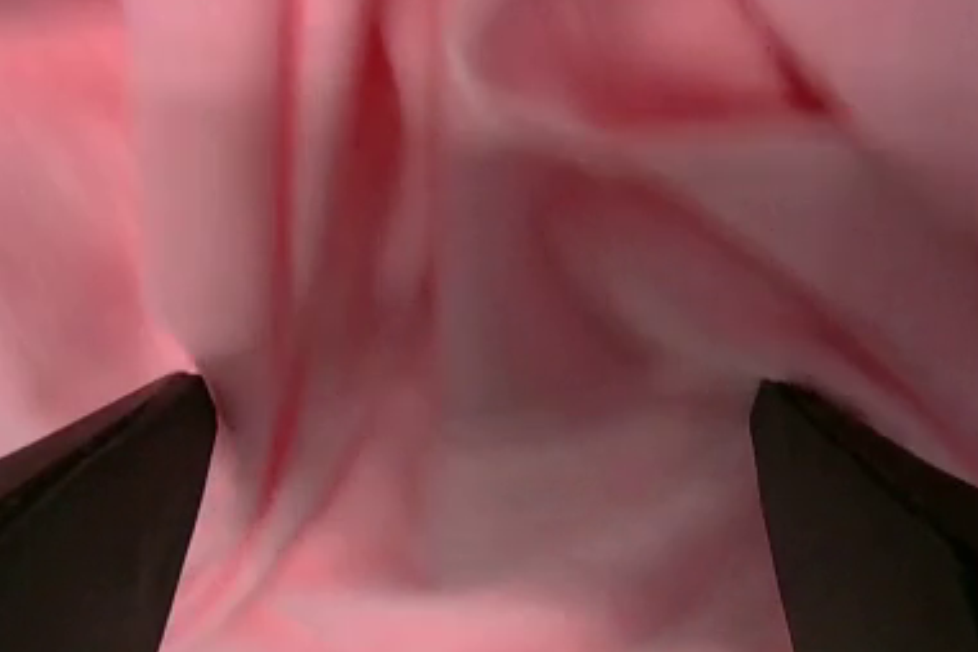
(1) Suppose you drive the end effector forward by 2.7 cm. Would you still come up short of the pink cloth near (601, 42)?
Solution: no
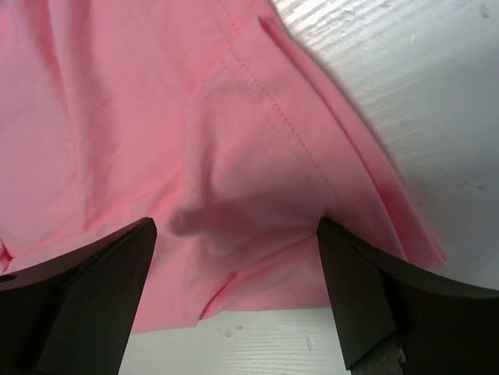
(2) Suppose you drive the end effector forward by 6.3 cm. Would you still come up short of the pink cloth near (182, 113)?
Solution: no
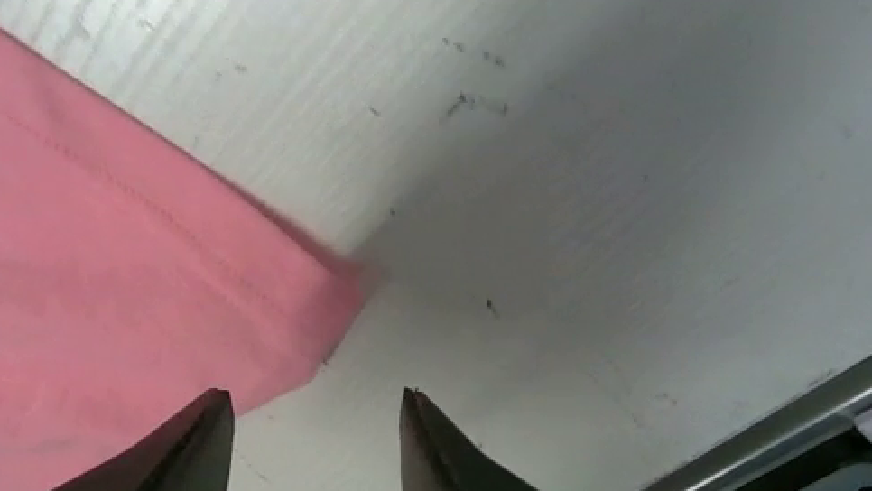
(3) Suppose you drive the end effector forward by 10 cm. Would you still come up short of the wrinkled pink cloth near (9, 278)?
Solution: no
